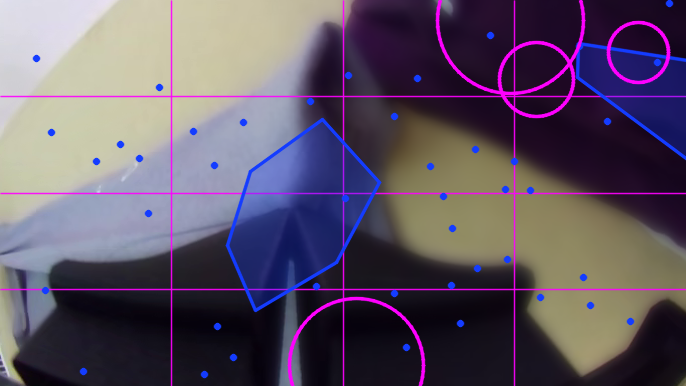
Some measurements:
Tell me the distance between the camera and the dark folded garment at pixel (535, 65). 9.7 centimeters
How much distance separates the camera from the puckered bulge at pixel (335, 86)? 15.1 centimeters
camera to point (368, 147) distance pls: 16.3 centimeters
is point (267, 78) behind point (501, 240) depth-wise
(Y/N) Y
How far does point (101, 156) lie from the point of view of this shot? 25.4 centimeters
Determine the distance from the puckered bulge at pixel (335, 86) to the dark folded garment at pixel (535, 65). 8.8 centimeters
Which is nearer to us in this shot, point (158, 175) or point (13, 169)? Point (158, 175)
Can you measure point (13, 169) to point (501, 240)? 59.6 centimeters
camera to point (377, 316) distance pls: 4.2 centimeters
